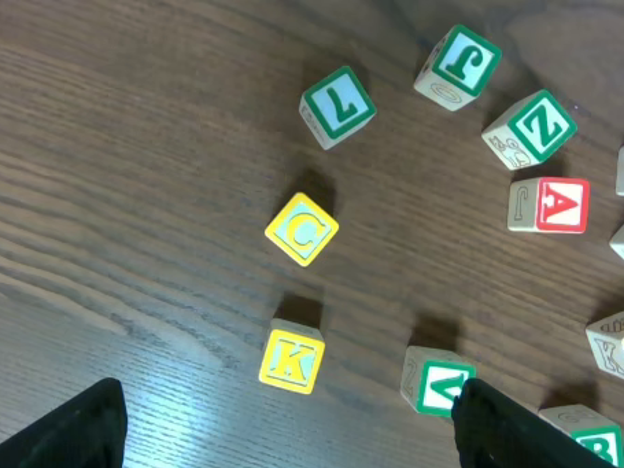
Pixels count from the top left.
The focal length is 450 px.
Which way should I push the yellow cube near [301, 231] to get it closer to the block near [456, 73]: right or left, from the camera's view?
Answer:
Right
Does a band rising from the image's bottom edge touch the yellow cube near [301, 231] before it touches the block near [456, 73]?
Answer:
Yes
Would moving the gripper right in the camera's view bring it closer to the block near [456, 73]?
Answer:
Yes
